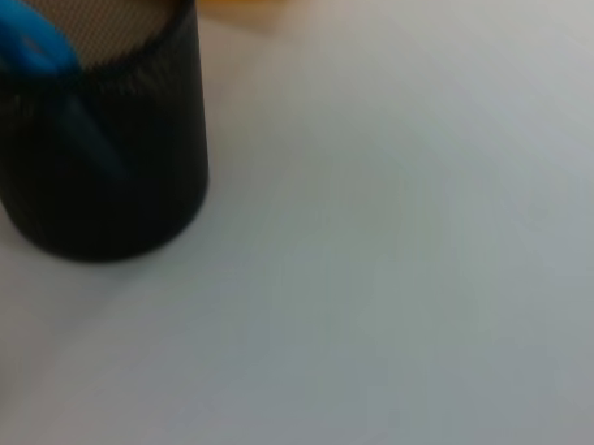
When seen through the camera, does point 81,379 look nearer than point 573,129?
Yes

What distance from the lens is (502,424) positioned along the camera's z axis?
0.269 m

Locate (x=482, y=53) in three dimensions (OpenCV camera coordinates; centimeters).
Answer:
(8.4, -7.7, 36.4)

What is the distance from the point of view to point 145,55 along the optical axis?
216mm

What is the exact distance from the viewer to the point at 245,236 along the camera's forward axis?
30.5 centimetres

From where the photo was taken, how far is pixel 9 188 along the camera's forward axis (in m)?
0.261

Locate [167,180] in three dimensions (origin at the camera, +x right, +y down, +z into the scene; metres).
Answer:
(-0.044, -0.014, 0.270)

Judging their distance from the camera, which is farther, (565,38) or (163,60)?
(565,38)

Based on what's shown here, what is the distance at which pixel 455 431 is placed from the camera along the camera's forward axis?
267 millimetres

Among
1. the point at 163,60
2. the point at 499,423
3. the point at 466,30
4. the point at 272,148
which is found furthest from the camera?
the point at 466,30

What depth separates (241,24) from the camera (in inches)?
14.43

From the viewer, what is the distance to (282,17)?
371 mm

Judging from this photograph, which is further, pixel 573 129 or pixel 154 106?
pixel 573 129

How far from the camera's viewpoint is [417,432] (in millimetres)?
266

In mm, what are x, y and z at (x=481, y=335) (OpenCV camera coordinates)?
(67, 41, 287)

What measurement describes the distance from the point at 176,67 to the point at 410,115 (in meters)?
0.137

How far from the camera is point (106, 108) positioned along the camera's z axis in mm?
222

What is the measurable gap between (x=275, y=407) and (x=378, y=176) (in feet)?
0.351

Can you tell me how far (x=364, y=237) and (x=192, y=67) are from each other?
10.0 cm

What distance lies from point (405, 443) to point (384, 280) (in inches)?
2.44

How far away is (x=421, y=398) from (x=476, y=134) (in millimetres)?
123

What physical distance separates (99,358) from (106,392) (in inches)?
0.50

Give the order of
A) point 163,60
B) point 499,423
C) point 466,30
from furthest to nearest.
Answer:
point 466,30
point 499,423
point 163,60
